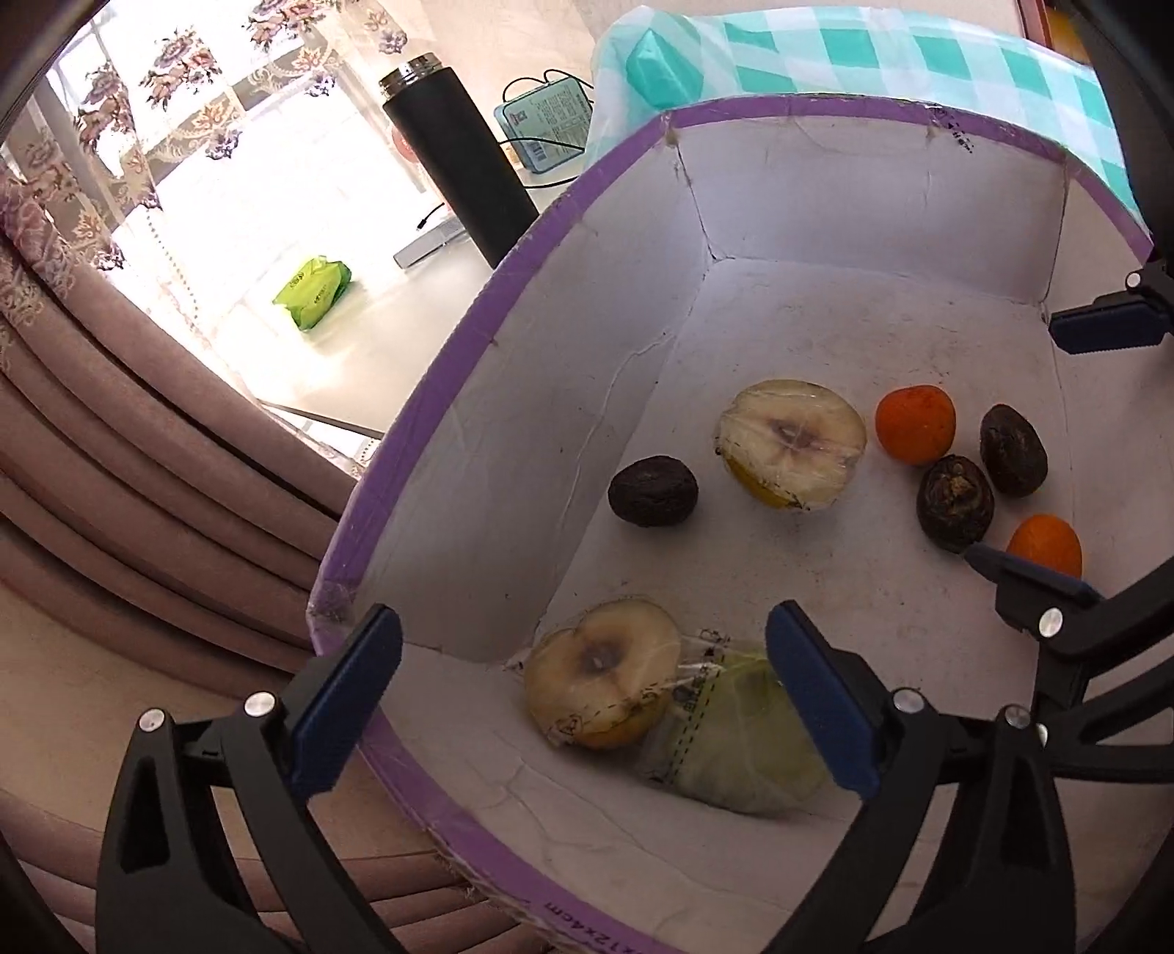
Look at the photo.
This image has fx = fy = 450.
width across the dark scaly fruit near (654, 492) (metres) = 0.04
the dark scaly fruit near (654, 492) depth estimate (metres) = 0.19
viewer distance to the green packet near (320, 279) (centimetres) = 59
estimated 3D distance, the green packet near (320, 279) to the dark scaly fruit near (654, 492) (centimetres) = 69
